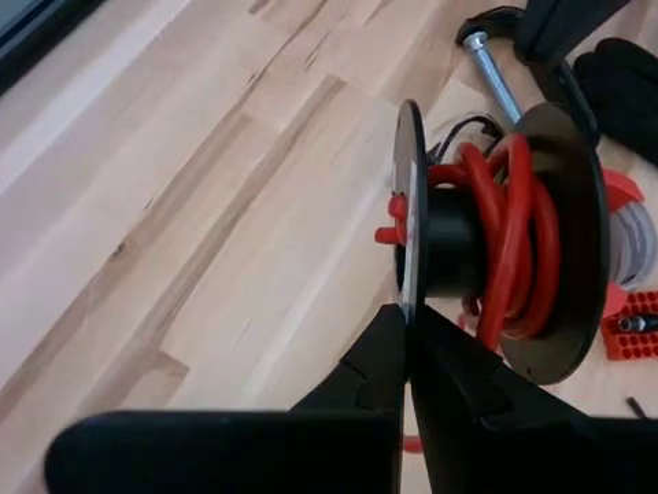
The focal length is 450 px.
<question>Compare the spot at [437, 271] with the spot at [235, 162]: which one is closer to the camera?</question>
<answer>The spot at [437, 271]</answer>
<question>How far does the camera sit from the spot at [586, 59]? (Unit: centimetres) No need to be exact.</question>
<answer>Approx. 37 cm</answer>
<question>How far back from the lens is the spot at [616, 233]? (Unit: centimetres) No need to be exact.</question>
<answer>Approx. 30 cm</answer>
